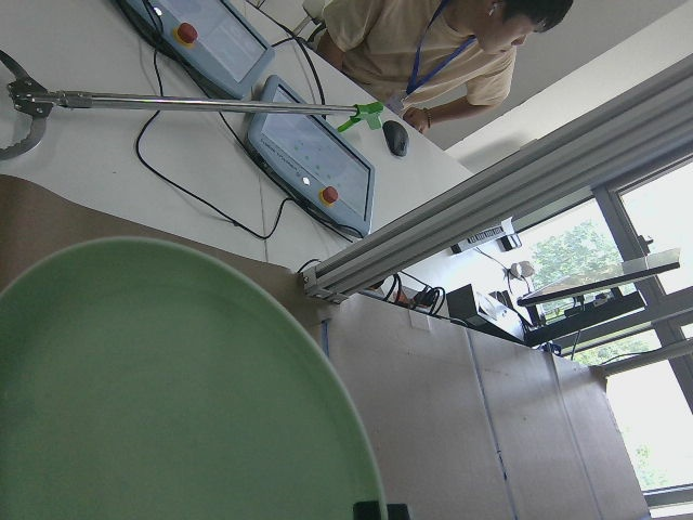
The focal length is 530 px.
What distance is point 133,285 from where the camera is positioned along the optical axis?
0.189 m

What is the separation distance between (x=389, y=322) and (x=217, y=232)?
27.4cm

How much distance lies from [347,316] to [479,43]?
0.831 meters

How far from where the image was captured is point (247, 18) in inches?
37.80

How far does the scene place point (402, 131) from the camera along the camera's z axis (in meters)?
1.280

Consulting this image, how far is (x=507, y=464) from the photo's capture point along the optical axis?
0.886 meters

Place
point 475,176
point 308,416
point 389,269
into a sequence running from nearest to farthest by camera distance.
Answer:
point 308,416
point 475,176
point 389,269

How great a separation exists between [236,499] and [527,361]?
1027 millimetres

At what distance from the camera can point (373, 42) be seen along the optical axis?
50.76 inches

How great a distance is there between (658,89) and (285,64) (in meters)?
0.761

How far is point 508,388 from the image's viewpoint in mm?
1012

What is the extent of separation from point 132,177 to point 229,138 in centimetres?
19.6

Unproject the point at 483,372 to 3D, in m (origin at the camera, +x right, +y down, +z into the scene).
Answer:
(0.167, 0.204, 0.957)

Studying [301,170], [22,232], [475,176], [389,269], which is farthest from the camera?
[301,170]

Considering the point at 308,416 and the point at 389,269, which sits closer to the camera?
the point at 308,416

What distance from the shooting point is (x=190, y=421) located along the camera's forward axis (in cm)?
18.7

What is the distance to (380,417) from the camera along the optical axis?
67.2 centimetres

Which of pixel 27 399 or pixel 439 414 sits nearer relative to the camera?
pixel 27 399

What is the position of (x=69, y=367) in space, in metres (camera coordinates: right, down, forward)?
(-0.116, 0.039, 0.190)

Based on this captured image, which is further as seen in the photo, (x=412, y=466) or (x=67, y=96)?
(x=412, y=466)

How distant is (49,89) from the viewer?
586 millimetres

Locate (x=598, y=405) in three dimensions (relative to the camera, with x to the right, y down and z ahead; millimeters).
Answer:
(545, 385, 1387)

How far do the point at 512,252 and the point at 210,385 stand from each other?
1582 mm
